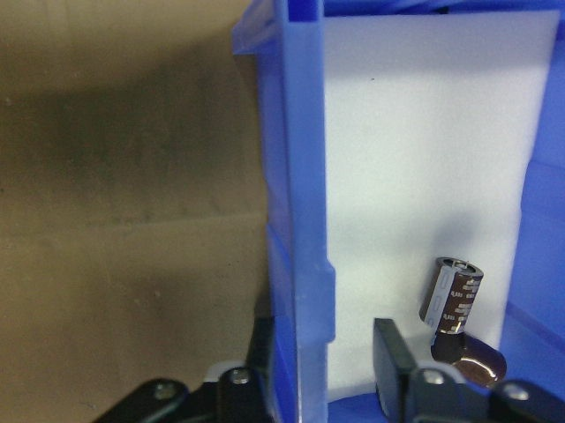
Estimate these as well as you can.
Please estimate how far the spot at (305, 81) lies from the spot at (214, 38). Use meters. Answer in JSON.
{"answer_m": 0.142}
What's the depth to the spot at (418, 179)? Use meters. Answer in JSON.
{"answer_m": 0.284}
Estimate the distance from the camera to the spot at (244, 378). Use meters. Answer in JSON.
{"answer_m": 0.110}
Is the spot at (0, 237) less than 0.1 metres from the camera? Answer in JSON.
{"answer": false}
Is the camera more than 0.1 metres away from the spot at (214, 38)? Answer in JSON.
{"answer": true}
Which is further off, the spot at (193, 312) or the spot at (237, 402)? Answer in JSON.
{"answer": "spot at (193, 312)"}
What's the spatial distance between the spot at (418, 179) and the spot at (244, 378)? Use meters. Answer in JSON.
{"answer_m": 0.214}
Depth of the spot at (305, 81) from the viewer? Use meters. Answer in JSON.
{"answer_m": 0.113}
